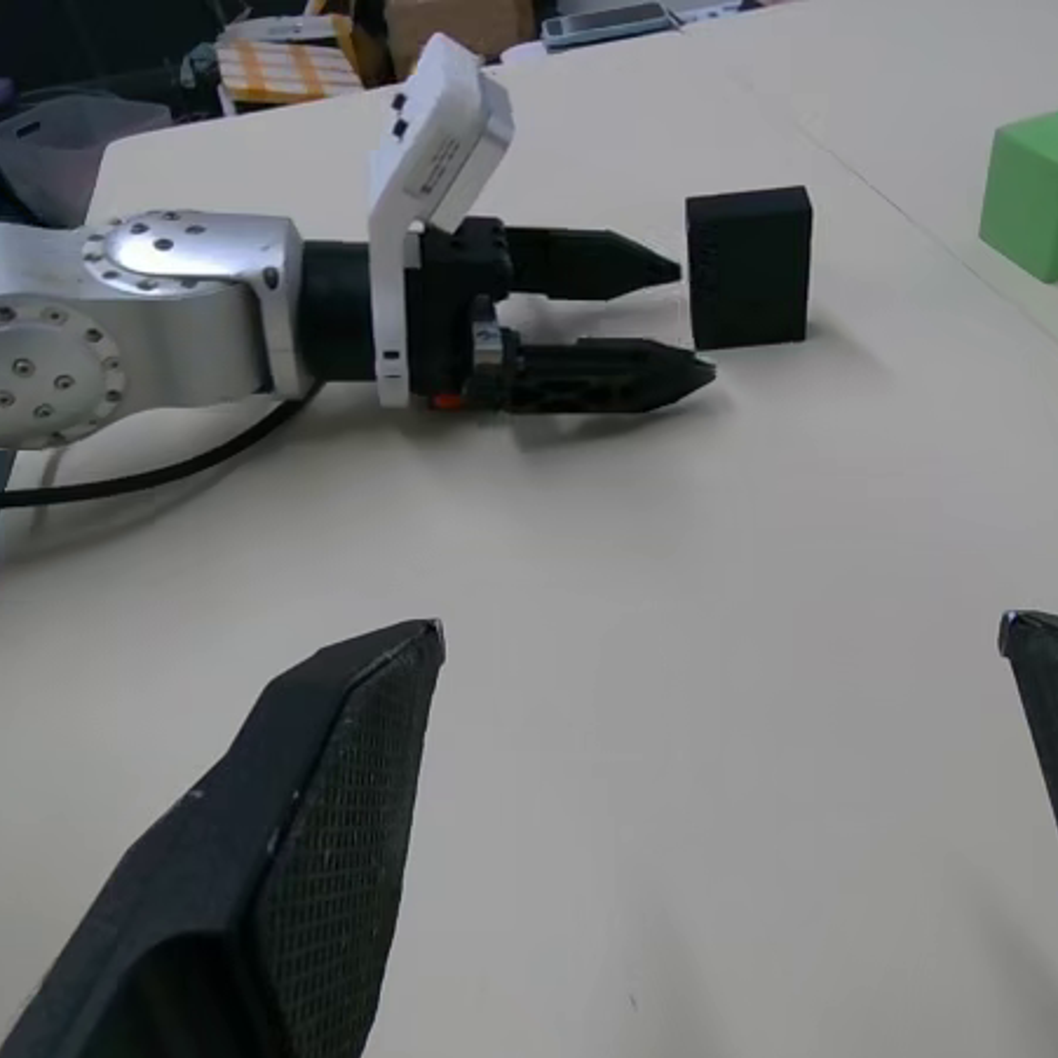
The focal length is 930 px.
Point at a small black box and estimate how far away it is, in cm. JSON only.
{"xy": [749, 240], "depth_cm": 32.9}
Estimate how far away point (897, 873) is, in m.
0.207
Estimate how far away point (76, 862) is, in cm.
23.1
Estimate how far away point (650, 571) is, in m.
0.280
